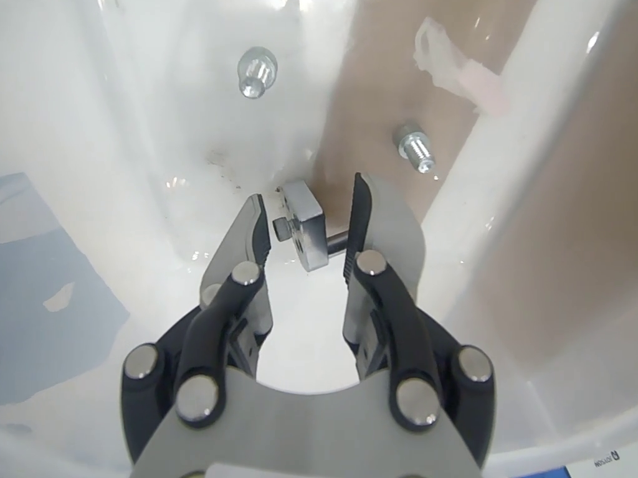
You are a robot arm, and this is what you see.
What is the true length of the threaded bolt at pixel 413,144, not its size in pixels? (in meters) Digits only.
0.023

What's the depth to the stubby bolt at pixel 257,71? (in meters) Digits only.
0.099

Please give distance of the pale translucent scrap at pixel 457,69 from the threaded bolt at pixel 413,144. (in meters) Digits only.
0.030

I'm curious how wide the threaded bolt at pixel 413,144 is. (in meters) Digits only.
0.012

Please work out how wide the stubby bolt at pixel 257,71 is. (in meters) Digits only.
0.013

